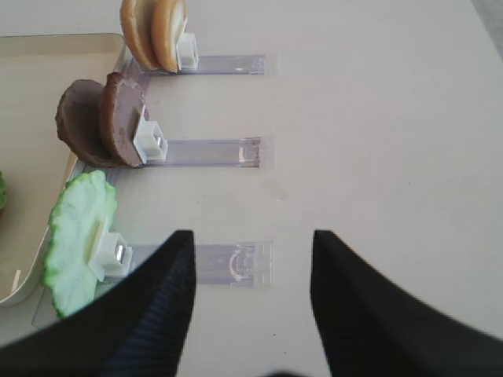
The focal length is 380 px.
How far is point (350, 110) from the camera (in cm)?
38.7
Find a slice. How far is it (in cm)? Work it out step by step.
Pixel: (86, 200)
Edge pixels: (57, 312), (93, 171)
Size in pixels = sqrt((93 - 57)**2 + (312 - 171)**2) = 146 px
Actual size ~ 9.4 cm
Distance = focal length * actual size / size in pixels = 380 * 9.4 / 146 = 24.5 cm
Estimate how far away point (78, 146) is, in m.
0.297
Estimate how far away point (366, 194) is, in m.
0.325
